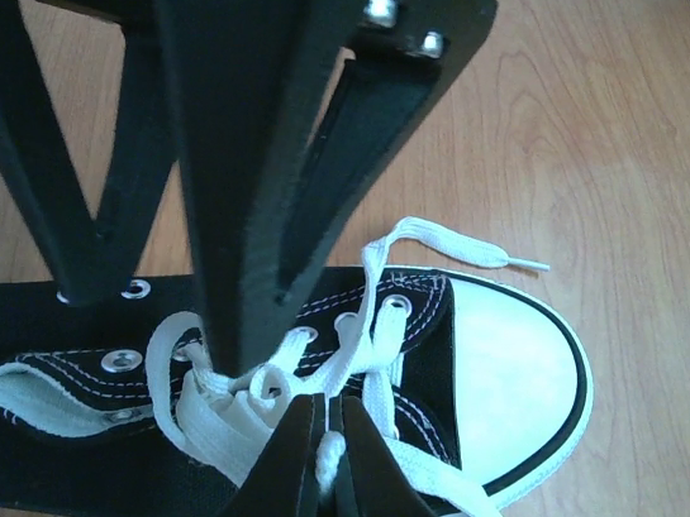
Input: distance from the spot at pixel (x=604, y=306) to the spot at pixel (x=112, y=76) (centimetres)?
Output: It's about 24.5 centimetres.
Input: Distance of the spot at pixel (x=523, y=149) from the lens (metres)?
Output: Looks like 0.250 metres.
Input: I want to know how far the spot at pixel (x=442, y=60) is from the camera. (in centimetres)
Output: Roughly 8.5 centimetres from the viewpoint.
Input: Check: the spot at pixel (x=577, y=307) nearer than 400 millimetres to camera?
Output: Yes
